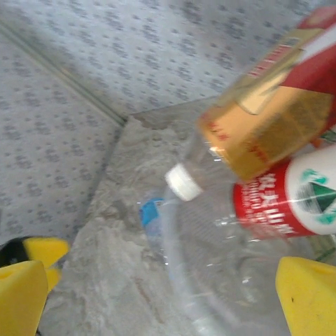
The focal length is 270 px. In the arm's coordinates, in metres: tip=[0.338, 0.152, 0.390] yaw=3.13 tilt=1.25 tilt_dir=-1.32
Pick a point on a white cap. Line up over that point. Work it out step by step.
White cap: at (183, 183)
Where the gripper would land: (270, 319)
Offset right in the image ≈ -0.032 m
Offset up in the image ≈ 0.097 m
Image right, in the arm's axes = (cos(yaw), sin(yaw)) = (cos(3.13), sin(3.13)) = (-1.000, 0.012)
Image up, in the arm's axes = (-sin(yaw), cos(yaw)) = (-0.012, -1.000)
Move = offset right * image right + offset up * image up = -0.032 * (-1.000, 0.012) + 0.097 * (-0.012, -1.000) = (0.031, -0.097) m
New position = tip + move = (0.338, 0.152) + (0.031, -0.097) = (0.369, 0.055) m
Distance to move = sqrt(0.031^2 + (-0.097)^2) = 0.102 m
Lined up to begin with (within 0.02 m)? 0.102 >= 0.02, so no
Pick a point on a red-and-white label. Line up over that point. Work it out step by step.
Red-and-white label: at (304, 199)
Where the gripper would land: (270, 319)
Offset right in the image ≈ 0.039 m
Offset up in the image ≈ 0.068 m
Image right, in the arm's axes = (cos(yaw), sin(yaw)) = (cos(3.13), sin(3.13)) = (-1.000, 0.012)
Image up, in the arm's axes = (-sin(yaw), cos(yaw)) = (-0.012, -1.000)
Move = offset right * image right + offset up * image up = 0.039 * (-1.000, 0.012) + 0.068 * (-0.012, -1.000) = (-0.040, -0.068) m
New position = tip + move = (0.338, 0.152) + (-0.040, -0.068) = (0.298, 0.084) m
Distance to move = sqrt((-0.040)^2 + (-0.068)^2) = 0.079 m
Lined up to begin with (within 0.02 m)? 0.079 >= 0.02, so no
